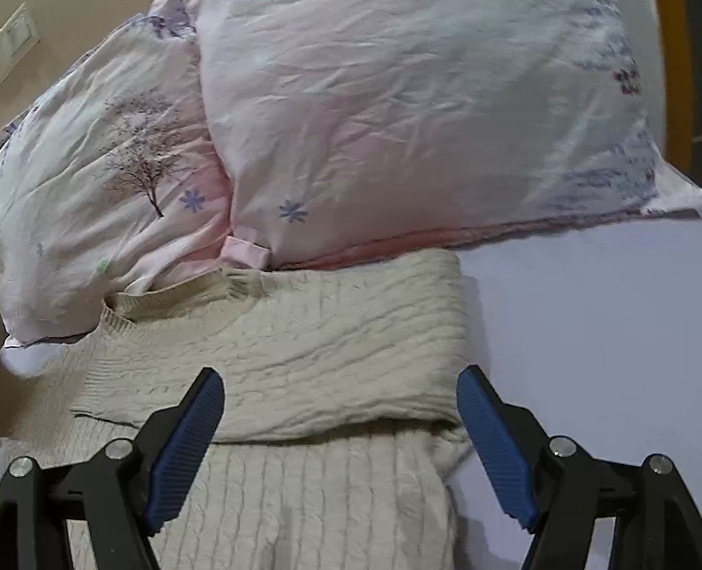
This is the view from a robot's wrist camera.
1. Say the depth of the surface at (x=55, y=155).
31.2 centimetres
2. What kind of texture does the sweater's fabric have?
It has a cable-knit texture with twisted, rope-like ridges.
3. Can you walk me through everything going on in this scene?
A cream knitted sweater lies on a bed with a plain pale lavender sheet, with one of its sides folded over. Behind it are pillows in white and pink covers printed with a bare tree and small bluish flowers. Two black gripper fingers with blue ridged pads reach in from the bottom of the view.
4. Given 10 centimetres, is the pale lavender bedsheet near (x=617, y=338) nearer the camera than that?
no
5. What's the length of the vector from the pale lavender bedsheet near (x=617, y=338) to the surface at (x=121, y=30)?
53.5 centimetres
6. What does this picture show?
It shows a robot gripper's two fingers in front of a partly folded cream sweater on a bed with printed pillows behind it.
